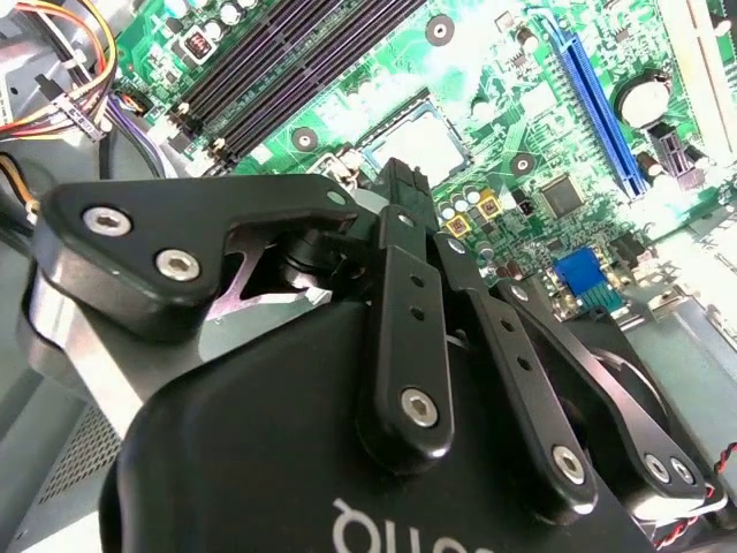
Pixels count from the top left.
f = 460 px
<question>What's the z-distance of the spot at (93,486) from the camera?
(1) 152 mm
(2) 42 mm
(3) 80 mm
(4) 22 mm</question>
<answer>(1) 152 mm</answer>
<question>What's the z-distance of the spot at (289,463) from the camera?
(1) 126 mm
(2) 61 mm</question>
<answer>(2) 61 mm</answer>
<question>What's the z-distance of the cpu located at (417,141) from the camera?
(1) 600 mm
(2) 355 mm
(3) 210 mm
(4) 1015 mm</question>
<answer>(3) 210 mm</answer>
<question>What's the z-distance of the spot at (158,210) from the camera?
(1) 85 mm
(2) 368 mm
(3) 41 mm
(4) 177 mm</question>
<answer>(1) 85 mm</answer>
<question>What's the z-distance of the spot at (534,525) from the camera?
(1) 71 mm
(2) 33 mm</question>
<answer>(1) 71 mm</answer>
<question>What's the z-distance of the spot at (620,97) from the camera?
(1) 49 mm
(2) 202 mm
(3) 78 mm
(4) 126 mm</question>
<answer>(2) 202 mm</answer>
